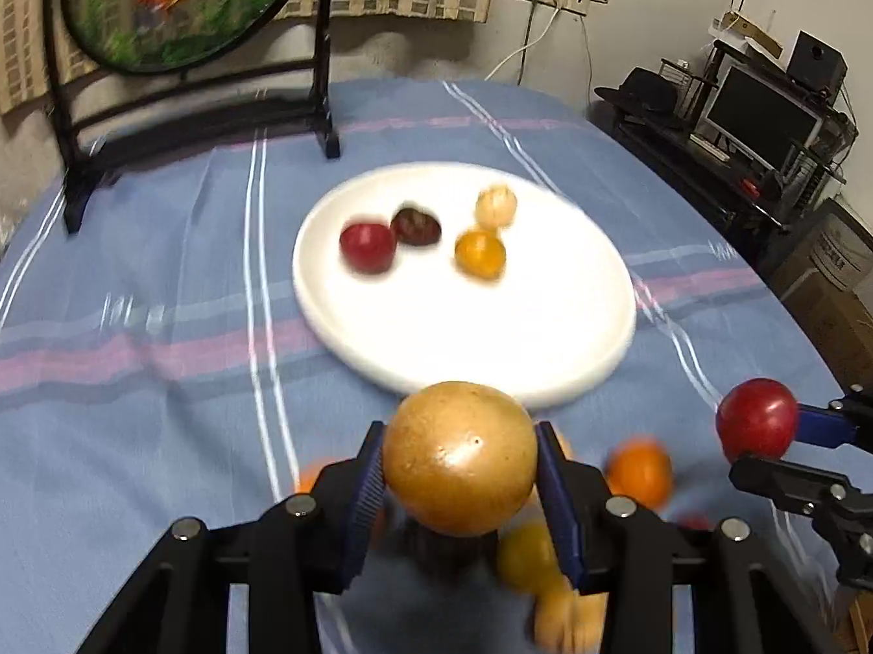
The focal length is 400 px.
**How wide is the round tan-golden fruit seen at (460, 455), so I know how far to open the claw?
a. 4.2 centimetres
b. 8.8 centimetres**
a. 4.2 centimetres

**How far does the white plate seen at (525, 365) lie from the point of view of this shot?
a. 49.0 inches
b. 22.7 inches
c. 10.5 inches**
c. 10.5 inches

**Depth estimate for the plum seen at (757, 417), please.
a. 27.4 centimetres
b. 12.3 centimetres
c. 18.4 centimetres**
b. 12.3 centimetres

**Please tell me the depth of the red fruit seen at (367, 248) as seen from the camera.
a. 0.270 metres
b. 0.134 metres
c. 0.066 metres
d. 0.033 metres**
a. 0.270 metres

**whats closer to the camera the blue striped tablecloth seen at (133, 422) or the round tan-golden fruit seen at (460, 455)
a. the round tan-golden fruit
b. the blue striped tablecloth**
a. the round tan-golden fruit

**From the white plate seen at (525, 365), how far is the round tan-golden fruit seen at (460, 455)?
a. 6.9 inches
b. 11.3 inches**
a. 6.9 inches

